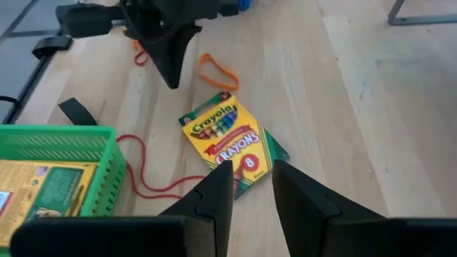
Q1. Determine whether the green basket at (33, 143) is positioned to the right of the gripper in the frame.
A1. no

Q2. Operator question: is the yellow crayon box at (226, 134) to the gripper's left in this view?
A2. yes

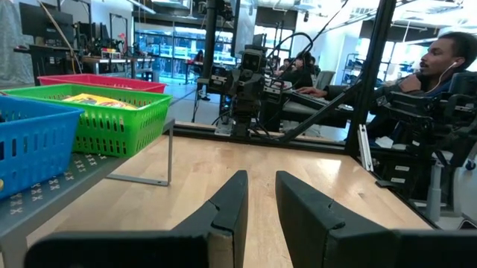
Q3. Determine whether the green basket at (116, 130) is positioned to the right of the gripper in the frame.
A3. no

Q4. Operator question: is the blue basket at (39, 126) to the gripper's left in this view?
A4. yes

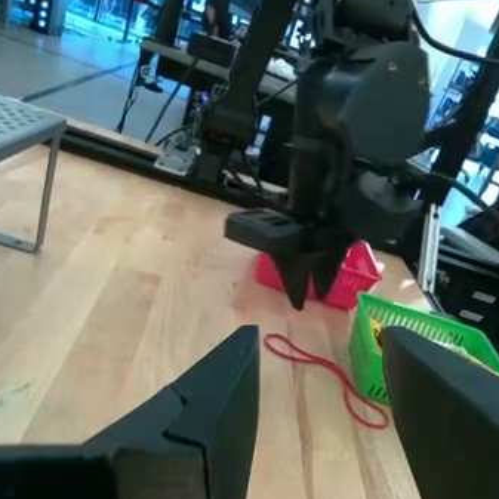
Q5. Determine whether the green basket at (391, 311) is positioned to the right of the gripper in the frame.
A5. yes

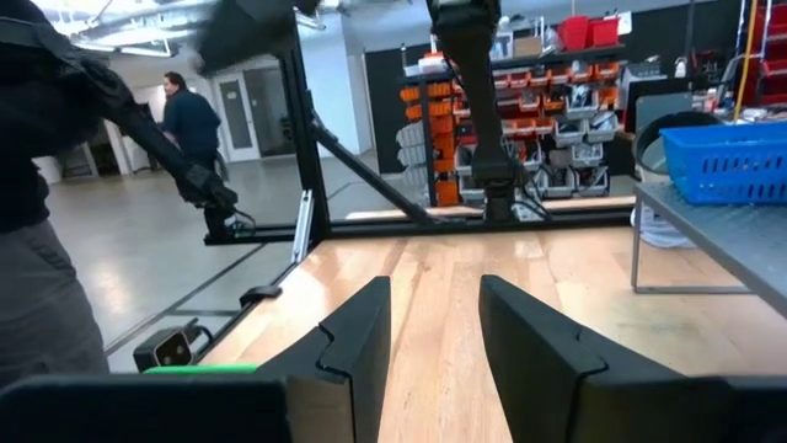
Q6. Determine whether the blue basket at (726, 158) is positioned to the right of the gripper in the frame.
A6. yes

